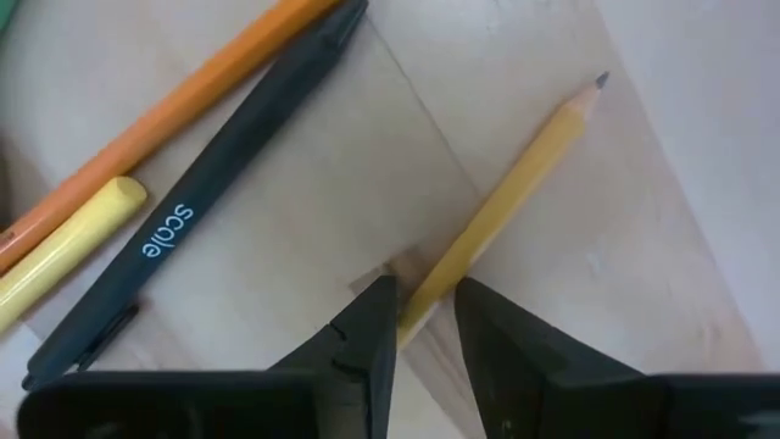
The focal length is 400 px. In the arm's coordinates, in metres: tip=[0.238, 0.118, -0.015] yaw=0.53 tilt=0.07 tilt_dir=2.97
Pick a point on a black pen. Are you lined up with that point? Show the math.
Black pen: at (183, 211)
Where the gripper would land: (429, 286)
Gap right in the picture ≈ -0.064 m
Gap up in the picture ≈ 0.022 m
Picture right, in the arm's axes = (cos(yaw), sin(yaw)) = (cos(0.53), sin(0.53)) = (0.863, 0.506)
Picture up, in the arm's axes = (-sin(yaw), cos(yaw)) = (-0.506, 0.863)
Move = gap right * picture right + gap up * picture up = -0.064 * (0.863, 0.506) + 0.022 * (-0.506, 0.863) = (-0.066, -0.013) m
Goal = tip + move = (0.238, 0.118) + (-0.066, -0.013) = (0.172, 0.105) m
Distance to move = sqrt((-0.066)^2 + (-0.013)^2) = 0.067 m
Lined up (within 0.02 m)? 0.067 >= 0.02, so no
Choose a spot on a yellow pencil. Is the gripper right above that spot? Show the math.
Yellow pencil: at (506, 200)
Where the gripper would land: (429, 286)
Gap right in the picture ≈ 0.019 m
Gap up in the picture ≈ 0.025 m
Picture right, in the arm's axes = (cos(yaw), sin(yaw)) = (cos(0.53), sin(0.53)) = (0.863, 0.506)
Picture up, in the arm's axes = (-sin(yaw), cos(yaw)) = (-0.506, 0.863)
Move = gap right * picture right + gap up * picture up = 0.019 * (0.863, 0.506) + 0.025 * (-0.506, 0.863) = (0.004, 0.031) m
Goal = tip + move = (0.238, 0.118) + (0.004, 0.031) = (0.242, 0.149) m
Distance to move = sqrt(0.004^2 + 0.031^2) = 0.031 m
Lined up (within 0.02 m)? 0.031 >= 0.02, so no
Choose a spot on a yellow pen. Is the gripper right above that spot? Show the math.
Yellow pen: at (67, 238)
Where the gripper would land: (429, 286)
Gap right in the picture ≈ -0.097 m
Gap up in the picture ≈ 0.014 m
Picture right, in the arm's axes = (cos(yaw), sin(yaw)) = (cos(0.53), sin(0.53)) = (0.863, 0.506)
Picture up, in the arm's axes = (-sin(yaw), cos(yaw)) = (-0.506, 0.863)
Move = gap right * picture right + gap up * picture up = -0.097 * (0.863, 0.506) + 0.014 * (-0.506, 0.863) = (-0.091, -0.037) m
Goal = tip + move = (0.238, 0.118) + (-0.091, -0.037) = (0.147, 0.081) m
Distance to move = sqrt((-0.091)^2 + (-0.037)^2) = 0.098 m
Lined up (within 0.02 m)? 0.098 >= 0.02, so no
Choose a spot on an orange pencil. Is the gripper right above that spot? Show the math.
Orange pencil: at (171, 116)
Where the gripper would land: (429, 286)
Gap right in the picture ≈ -0.066 m
Gap up in the picture ≈ 0.046 m
Picture right, in the arm's axes = (cos(yaw), sin(yaw)) = (cos(0.53), sin(0.53)) = (0.863, 0.506)
Picture up, in the arm's axes = (-sin(yaw), cos(yaw)) = (-0.506, 0.863)
Move = gap right * picture right + gap up * picture up = -0.066 * (0.863, 0.506) + 0.046 * (-0.506, 0.863) = (-0.080, 0.006) m
Goal = tip + move = (0.238, 0.118) + (-0.080, 0.006) = (0.158, 0.124) m
Distance to move = sqrt((-0.080)^2 + 0.006^2) = 0.080 m
Lined up (within 0.02 m)? 0.080 >= 0.02, so no
